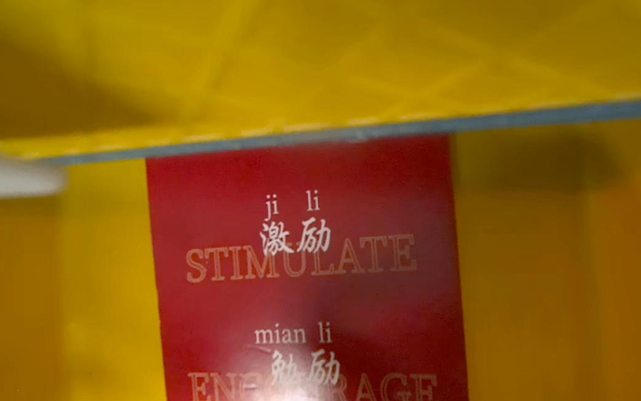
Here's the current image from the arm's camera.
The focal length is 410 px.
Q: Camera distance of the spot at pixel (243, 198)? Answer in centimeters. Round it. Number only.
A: 13
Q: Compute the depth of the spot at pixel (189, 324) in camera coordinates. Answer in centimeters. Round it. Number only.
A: 14
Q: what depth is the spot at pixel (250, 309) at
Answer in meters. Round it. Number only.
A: 0.13
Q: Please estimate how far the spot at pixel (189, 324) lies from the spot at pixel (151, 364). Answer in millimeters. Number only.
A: 40
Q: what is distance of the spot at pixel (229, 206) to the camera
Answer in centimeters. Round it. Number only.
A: 13
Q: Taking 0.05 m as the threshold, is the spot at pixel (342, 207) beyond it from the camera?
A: yes
